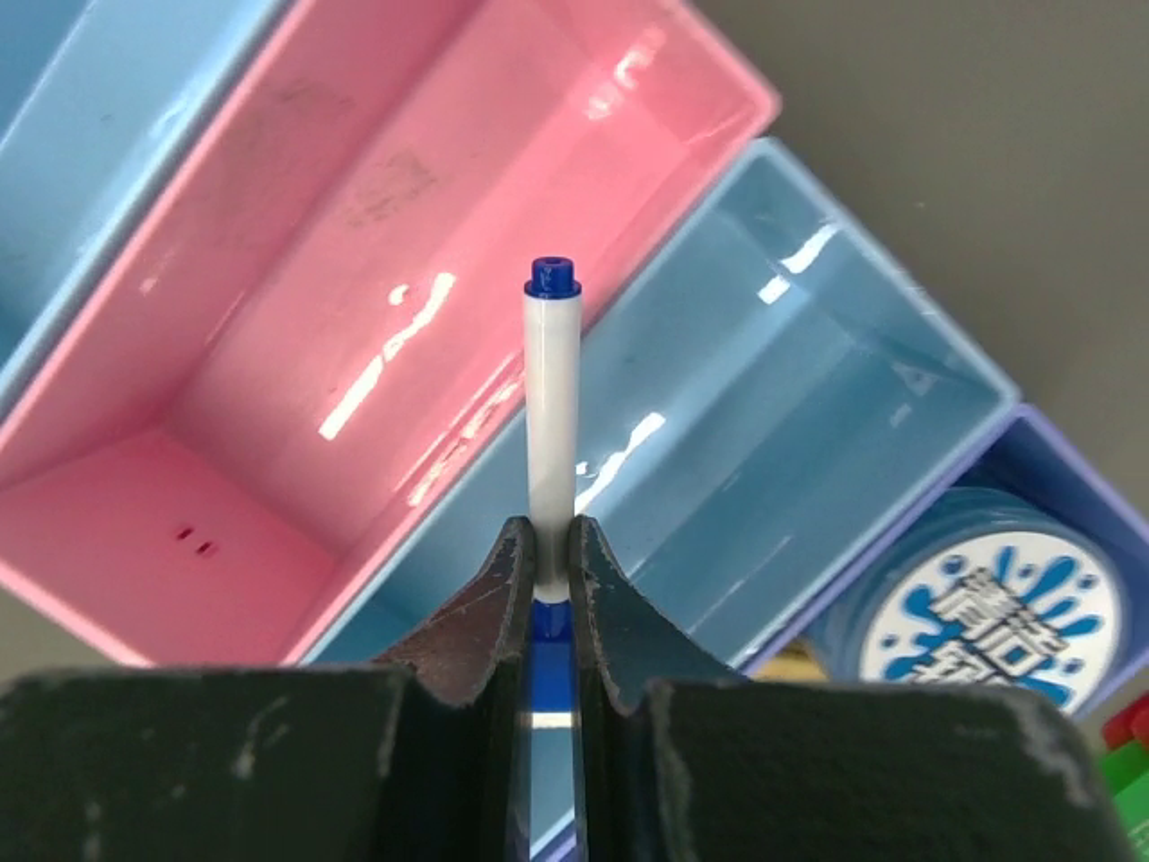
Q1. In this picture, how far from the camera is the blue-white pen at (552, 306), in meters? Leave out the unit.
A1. 0.124

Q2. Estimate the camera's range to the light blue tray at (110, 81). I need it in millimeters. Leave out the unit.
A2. 181

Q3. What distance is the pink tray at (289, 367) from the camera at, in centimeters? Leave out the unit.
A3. 20.2

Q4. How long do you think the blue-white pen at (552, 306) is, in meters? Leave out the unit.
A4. 0.059

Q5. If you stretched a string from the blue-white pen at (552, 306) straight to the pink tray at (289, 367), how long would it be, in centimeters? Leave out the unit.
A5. 11.0

